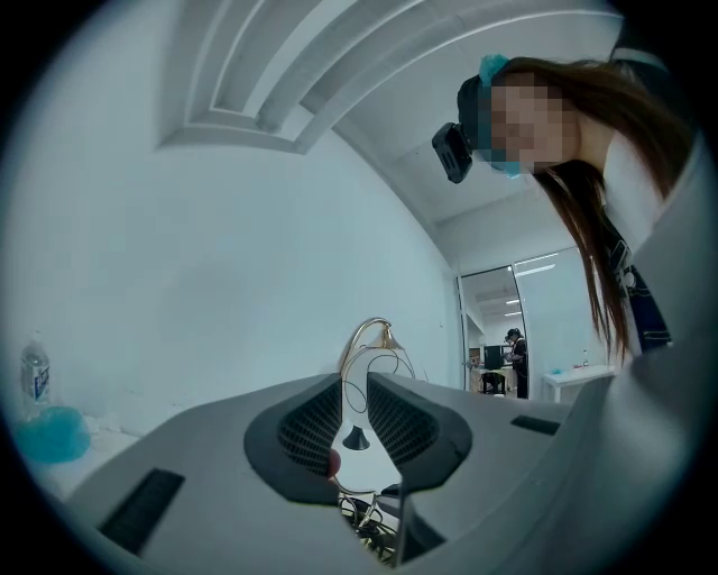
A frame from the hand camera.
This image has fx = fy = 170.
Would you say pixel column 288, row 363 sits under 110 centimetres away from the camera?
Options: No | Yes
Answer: Yes
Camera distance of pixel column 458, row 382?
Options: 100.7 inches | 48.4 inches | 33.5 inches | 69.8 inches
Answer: 69.8 inches
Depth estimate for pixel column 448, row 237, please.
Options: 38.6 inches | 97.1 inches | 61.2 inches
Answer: 97.1 inches
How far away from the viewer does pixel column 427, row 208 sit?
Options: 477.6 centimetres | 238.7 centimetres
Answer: 238.7 centimetres
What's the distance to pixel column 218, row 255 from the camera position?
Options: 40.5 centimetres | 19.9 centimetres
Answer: 40.5 centimetres
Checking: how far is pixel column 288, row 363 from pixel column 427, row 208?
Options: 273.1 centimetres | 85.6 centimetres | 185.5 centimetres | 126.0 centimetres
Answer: 273.1 centimetres
